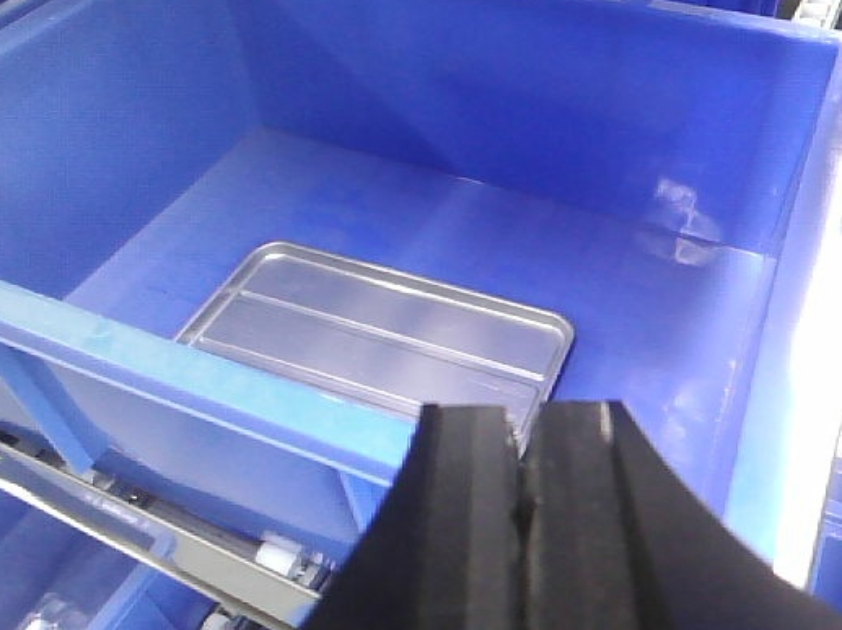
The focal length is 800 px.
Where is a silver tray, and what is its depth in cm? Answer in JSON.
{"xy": [375, 337], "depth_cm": 51.7}
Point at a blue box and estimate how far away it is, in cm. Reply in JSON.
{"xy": [530, 101], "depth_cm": 55.5}
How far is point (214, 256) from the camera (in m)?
0.565
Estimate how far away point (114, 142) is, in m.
0.556
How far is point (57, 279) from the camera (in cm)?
53.6
